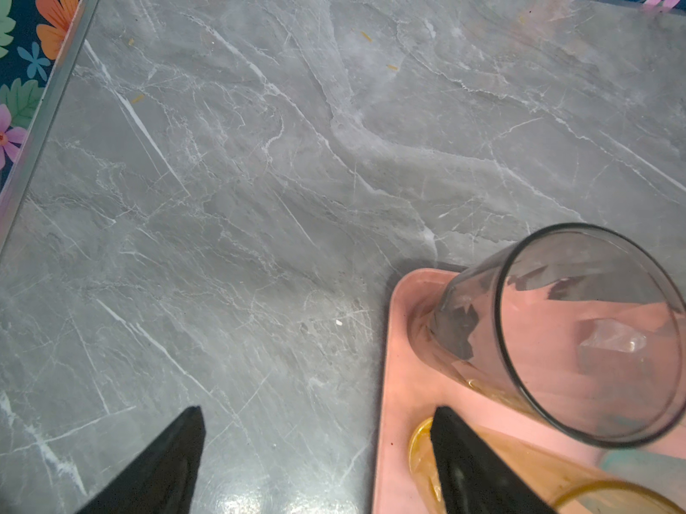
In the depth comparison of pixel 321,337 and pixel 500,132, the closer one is pixel 321,337.
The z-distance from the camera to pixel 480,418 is 0.246 meters.
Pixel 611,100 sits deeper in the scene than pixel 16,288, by 0.121 meters.
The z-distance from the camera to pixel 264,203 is 0.270 meters.
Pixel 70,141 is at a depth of 0.260 meters.
